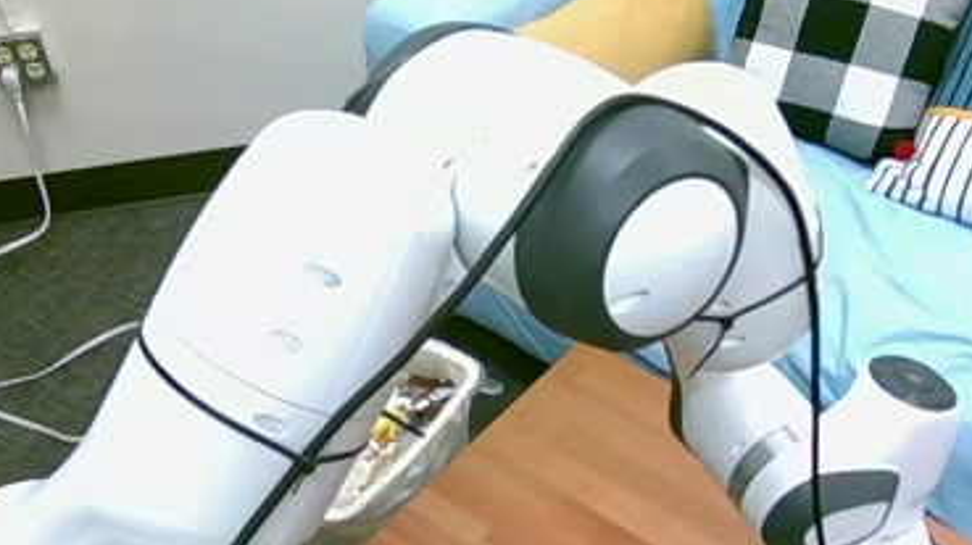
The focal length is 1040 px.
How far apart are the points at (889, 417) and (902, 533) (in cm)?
12.7
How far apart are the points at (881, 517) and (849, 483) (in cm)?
5.1
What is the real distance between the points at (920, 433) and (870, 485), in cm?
5.5
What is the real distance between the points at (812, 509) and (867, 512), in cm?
4.8
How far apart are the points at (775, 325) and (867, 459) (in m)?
0.223
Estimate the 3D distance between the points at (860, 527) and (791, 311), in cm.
26.0
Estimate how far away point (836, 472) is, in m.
0.727
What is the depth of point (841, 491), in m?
0.725
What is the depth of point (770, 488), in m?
0.741
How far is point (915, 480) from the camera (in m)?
0.773
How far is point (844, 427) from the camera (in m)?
0.741
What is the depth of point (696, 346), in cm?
59.0
